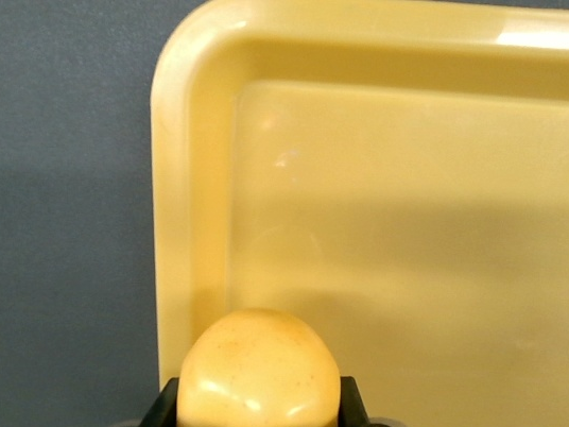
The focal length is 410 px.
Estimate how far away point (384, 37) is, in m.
0.141
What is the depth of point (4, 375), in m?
0.212
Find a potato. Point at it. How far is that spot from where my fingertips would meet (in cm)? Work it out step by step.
Where the fingertips would meet: at (263, 415), depth: about 16.4 cm
Potato: at (257, 395), depth: about 12.1 cm
Ahead = object depth - fingertip depth = 12.1 - 16.4 = -4.3 cm
Right of the fingertips: about 0.1 cm
Down from the fingertips: about -2.2 cm
Straight-line distance = sqrt(ahead^2 + right^2 + down^2) = sqrt((-4.3)^2 + 0.1^2 + (-2.2)^2) = 4.8 cm
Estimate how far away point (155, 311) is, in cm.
19.9
